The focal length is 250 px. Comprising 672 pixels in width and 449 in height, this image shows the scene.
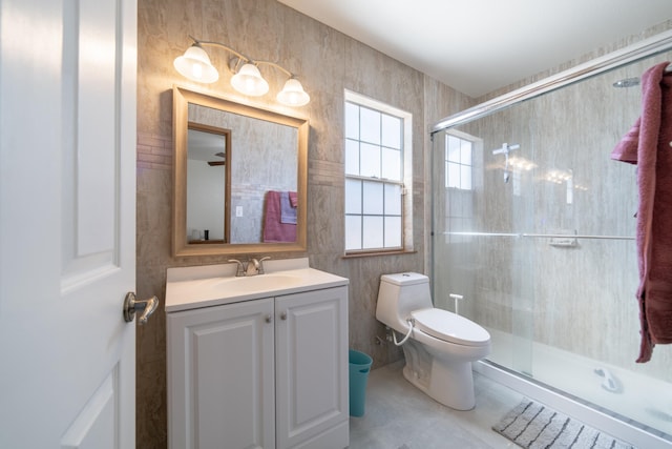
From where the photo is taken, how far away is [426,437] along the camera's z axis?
1366 mm

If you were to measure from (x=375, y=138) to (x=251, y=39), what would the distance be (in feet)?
3.63

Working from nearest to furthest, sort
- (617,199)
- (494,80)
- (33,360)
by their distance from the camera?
(33,360) → (617,199) → (494,80)

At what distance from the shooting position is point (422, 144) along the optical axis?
2.28 m

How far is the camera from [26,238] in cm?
26

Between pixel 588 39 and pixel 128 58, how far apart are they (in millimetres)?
2849

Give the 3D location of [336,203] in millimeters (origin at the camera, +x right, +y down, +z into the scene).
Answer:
(4, -149, 1798)

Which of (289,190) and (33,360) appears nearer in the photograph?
(33,360)

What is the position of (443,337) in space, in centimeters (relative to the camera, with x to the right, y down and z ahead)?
(65, 68, 153)

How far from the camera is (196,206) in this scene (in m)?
1.34

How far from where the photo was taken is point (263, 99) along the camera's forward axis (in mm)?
1526

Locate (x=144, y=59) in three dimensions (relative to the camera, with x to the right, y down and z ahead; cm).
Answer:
(-92, -79, 121)

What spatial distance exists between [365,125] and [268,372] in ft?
5.97

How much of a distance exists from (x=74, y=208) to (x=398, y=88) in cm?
227

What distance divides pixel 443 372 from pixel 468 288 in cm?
86

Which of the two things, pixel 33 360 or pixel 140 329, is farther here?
pixel 140 329

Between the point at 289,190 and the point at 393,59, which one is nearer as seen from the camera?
the point at 289,190

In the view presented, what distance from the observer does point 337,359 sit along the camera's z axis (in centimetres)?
127

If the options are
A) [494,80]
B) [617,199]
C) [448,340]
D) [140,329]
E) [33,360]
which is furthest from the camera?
[494,80]

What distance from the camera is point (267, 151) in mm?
1538

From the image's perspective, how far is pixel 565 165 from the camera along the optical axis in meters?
2.08

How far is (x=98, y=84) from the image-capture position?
447mm

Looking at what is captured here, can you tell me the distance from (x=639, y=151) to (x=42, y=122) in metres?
1.74
